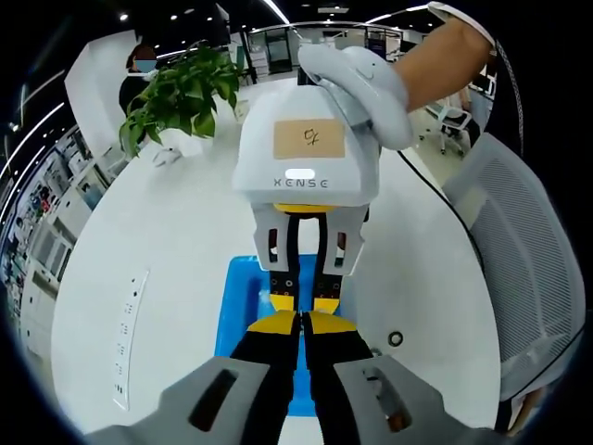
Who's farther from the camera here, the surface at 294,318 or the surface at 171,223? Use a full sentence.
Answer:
Ranking the surface at 294,318 and the surface at 171,223 by depth, the farther comes out as the surface at 171,223.
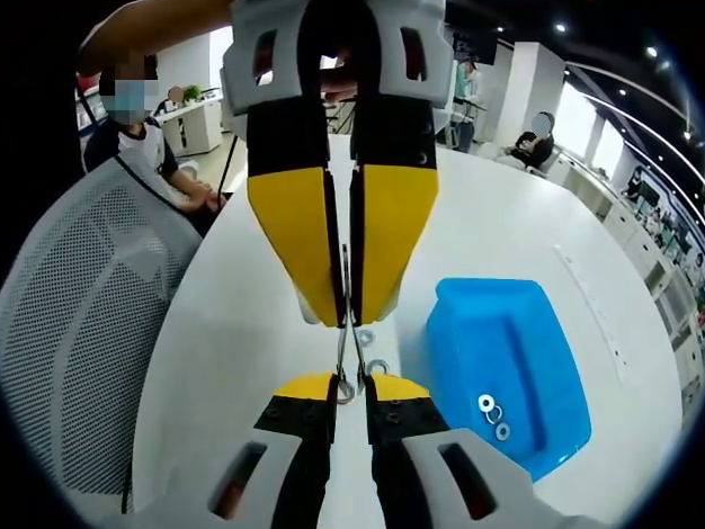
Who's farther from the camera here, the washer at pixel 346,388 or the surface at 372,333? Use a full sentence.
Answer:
Ranking the washer at pixel 346,388 and the surface at 372,333 by depth, the farther comes out as the surface at 372,333.
